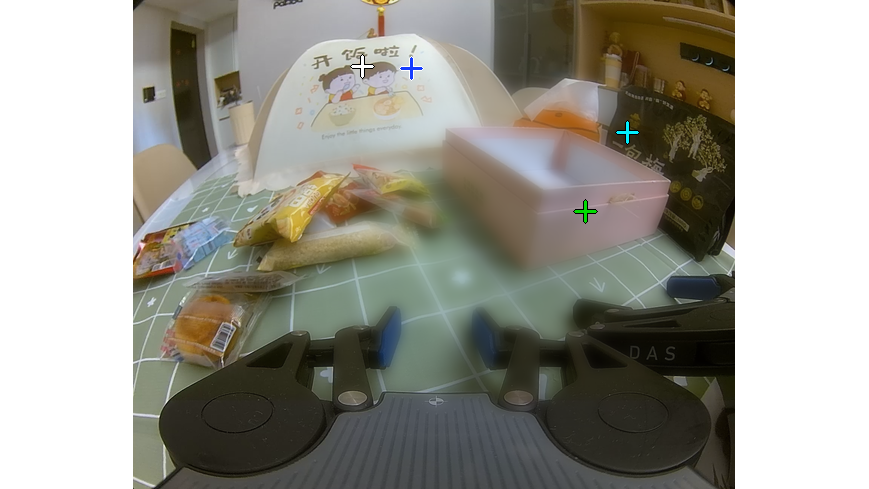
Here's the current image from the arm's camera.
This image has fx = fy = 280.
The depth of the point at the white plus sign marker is 0.368 meters.
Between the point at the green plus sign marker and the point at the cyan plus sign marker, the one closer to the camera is the point at the green plus sign marker.
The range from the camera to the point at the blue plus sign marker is 0.376 meters.
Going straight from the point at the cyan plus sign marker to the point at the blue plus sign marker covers 0.341 meters.
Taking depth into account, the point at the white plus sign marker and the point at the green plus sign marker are 0.390 meters apart.
